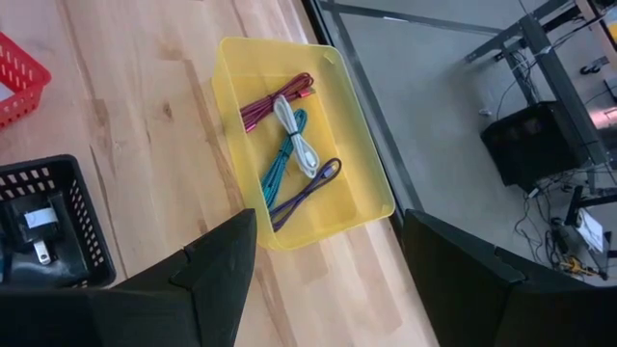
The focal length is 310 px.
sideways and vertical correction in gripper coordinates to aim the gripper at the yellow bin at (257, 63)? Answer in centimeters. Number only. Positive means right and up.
(-7.8, 4.6)
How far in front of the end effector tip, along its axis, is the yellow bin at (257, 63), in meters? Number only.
0.360
